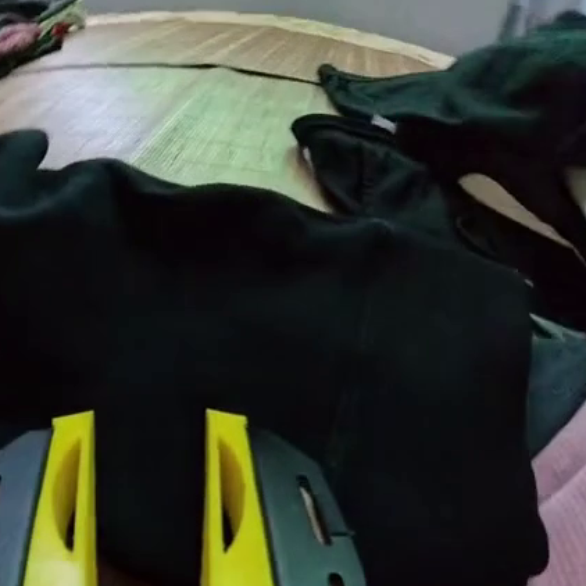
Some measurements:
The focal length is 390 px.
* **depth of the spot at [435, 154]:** 43.2cm
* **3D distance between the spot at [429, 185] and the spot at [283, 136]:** 16.5cm
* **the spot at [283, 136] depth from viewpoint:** 45.4cm
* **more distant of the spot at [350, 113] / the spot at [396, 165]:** The spot at [350, 113]
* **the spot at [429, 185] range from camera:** 39.9cm
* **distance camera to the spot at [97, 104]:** 48.4cm
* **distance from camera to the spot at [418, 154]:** 43.9cm
